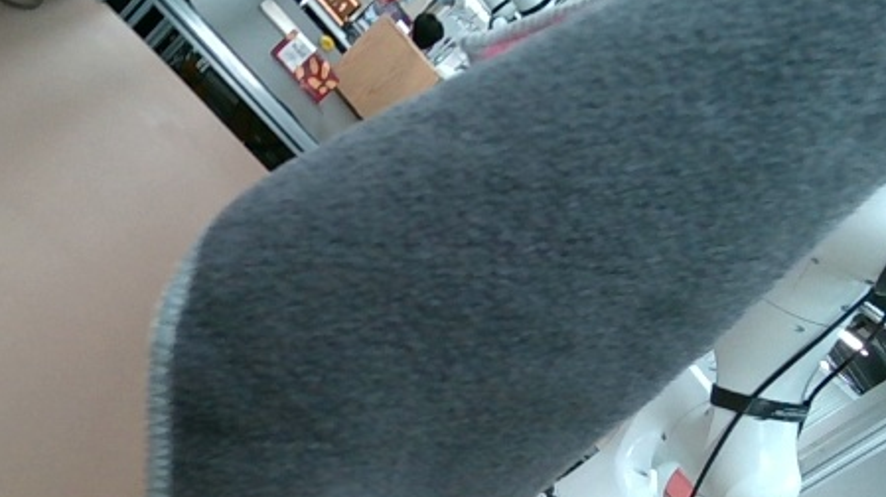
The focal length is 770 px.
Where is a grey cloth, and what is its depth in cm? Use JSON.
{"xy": [537, 279], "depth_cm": 17.0}
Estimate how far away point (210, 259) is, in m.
0.178
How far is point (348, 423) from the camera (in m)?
0.184
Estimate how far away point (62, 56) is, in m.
1.083
